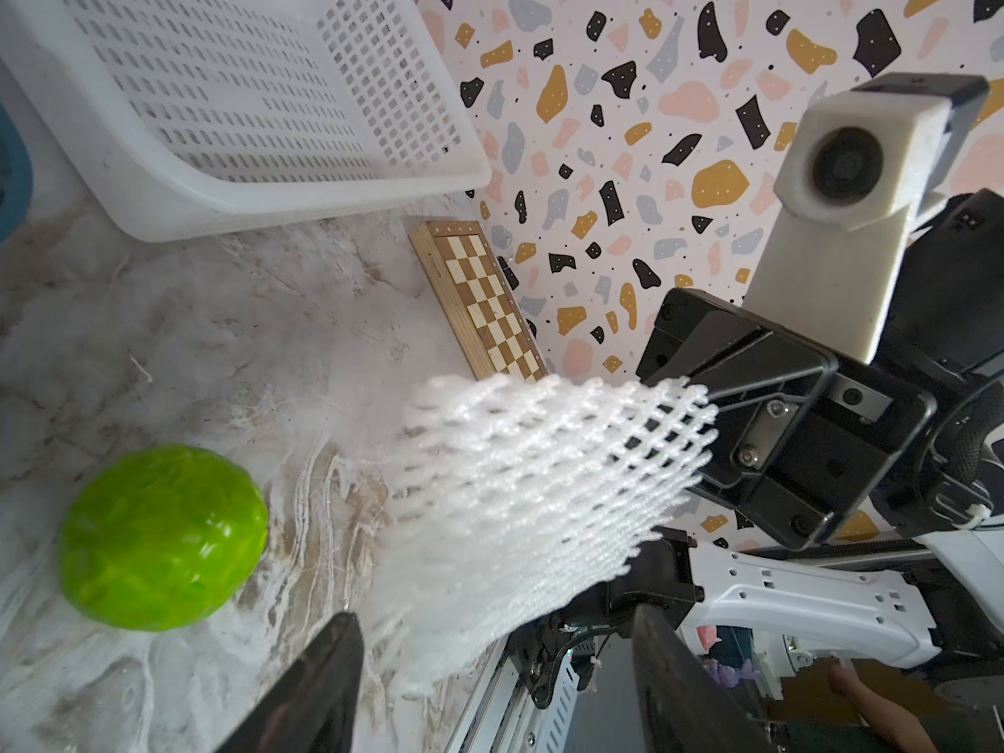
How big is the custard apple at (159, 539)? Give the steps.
True size ≈ 7.2 cm
Edge pixels: (103, 471), (218, 609)
Size in pixels = √((218 - 103)² + (609 - 471)²) = 180 px
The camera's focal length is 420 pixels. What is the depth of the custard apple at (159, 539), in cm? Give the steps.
Distance from the camera = focal length · true size / size in pixels = 420 · 7.2 / 180 = 16.8 cm
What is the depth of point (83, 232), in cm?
22.5
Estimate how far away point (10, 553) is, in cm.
17.2
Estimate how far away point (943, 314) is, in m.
0.181
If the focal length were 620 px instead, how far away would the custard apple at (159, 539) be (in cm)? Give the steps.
Distance from the camera = focal length · true size / size in pixels = 620 · 7.2 / 180 = 24.8 cm
